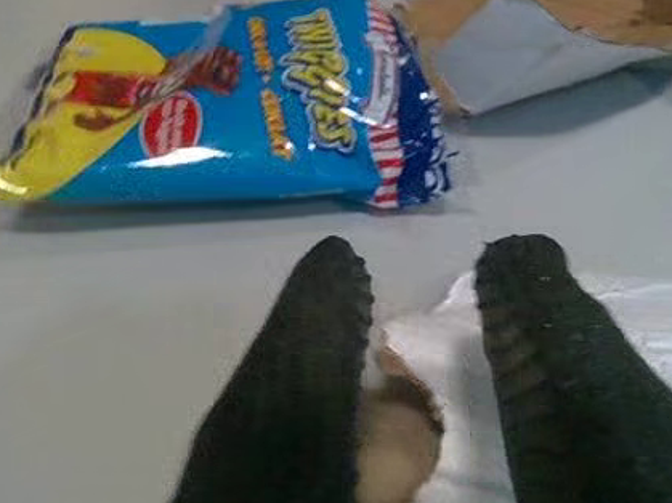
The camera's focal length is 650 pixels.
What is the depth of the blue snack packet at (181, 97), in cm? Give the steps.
Real size ≈ 14.0 cm
Endpoints: (35, 95), (438, 101)
Size in pixels = √((438 - 35)² + (101 - 95)²) = 403 px
Distance from the camera = focal length · real size / size in pixels = 650 · 14.0 / 403 = 22.6 cm
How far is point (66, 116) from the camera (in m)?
0.208
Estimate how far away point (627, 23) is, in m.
0.321
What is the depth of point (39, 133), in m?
0.205
